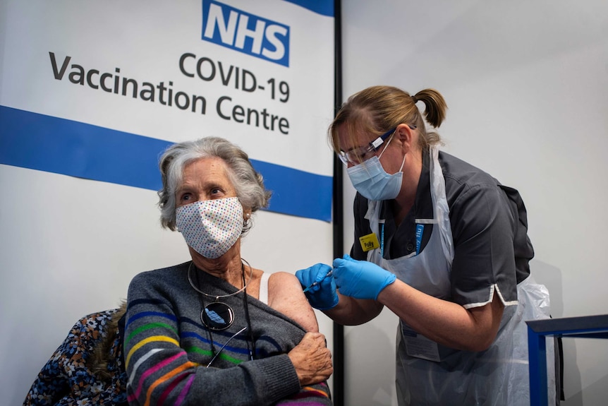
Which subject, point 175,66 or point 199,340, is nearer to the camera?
point 199,340

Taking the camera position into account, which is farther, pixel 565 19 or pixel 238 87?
pixel 238 87

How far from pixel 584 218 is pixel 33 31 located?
2085 millimetres

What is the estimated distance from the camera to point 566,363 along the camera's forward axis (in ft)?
6.20

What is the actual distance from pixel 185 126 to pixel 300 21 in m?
0.86

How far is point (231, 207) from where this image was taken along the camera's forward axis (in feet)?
5.28

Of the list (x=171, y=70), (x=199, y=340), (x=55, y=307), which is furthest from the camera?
(x=171, y=70)

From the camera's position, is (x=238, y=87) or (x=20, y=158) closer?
(x=20, y=158)

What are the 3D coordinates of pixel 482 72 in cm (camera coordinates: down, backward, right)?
(-54, -224, 74)

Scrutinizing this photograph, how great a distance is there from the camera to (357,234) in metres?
2.01

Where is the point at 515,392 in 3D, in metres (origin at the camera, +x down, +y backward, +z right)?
(0.58, -1.65, 0.64)

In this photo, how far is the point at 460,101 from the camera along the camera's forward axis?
2.30 meters

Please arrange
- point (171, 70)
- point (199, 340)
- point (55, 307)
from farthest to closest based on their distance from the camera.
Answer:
point (171, 70) → point (55, 307) → point (199, 340)

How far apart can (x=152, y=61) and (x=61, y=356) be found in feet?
3.89

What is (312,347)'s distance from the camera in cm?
146

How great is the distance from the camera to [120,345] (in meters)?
1.62

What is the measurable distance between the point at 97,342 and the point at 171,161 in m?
0.61

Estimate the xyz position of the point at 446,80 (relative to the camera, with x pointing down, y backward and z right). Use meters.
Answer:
(-0.53, -2.36, 0.62)

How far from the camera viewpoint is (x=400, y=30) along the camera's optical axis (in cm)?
257

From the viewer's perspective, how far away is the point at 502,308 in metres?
1.54

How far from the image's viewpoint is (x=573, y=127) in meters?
1.97

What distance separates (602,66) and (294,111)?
1.28 meters

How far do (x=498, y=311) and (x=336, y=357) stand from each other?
1.10 meters
